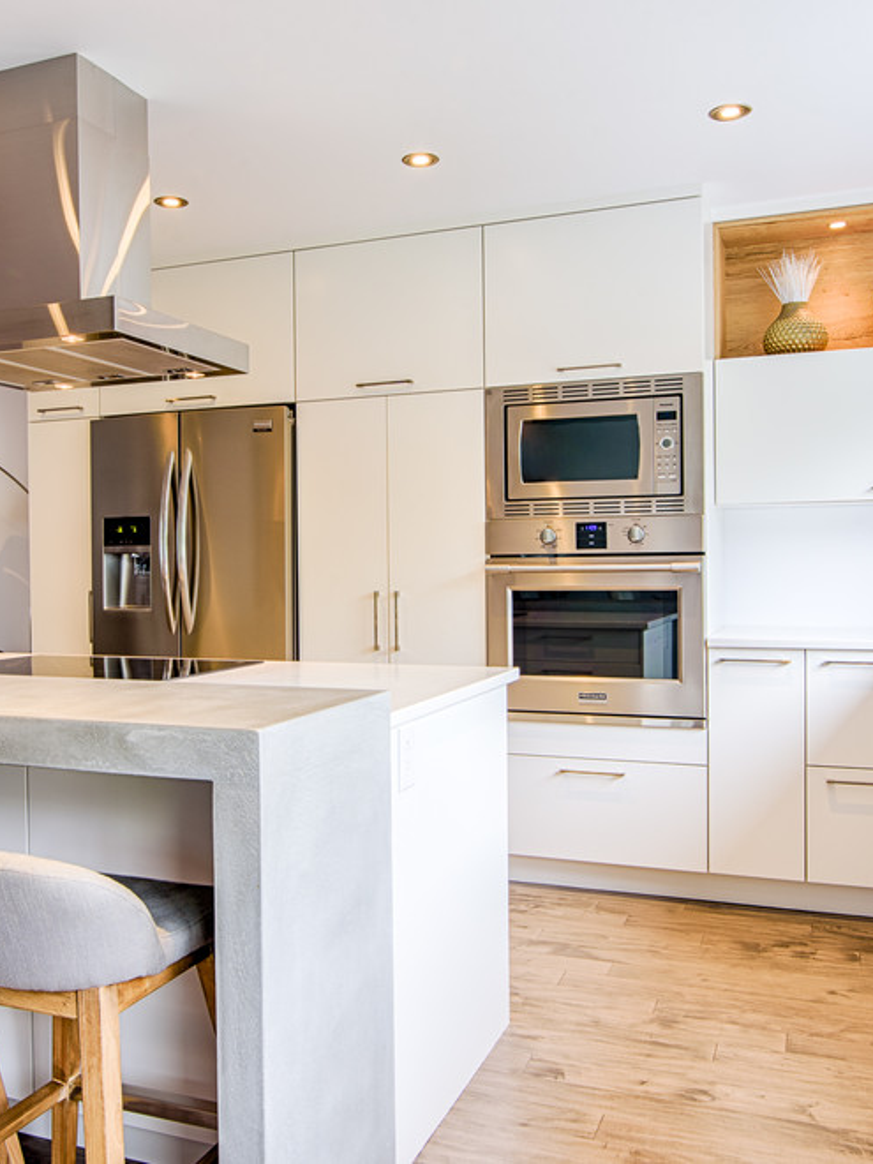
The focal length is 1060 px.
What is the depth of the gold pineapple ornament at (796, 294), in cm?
351.9
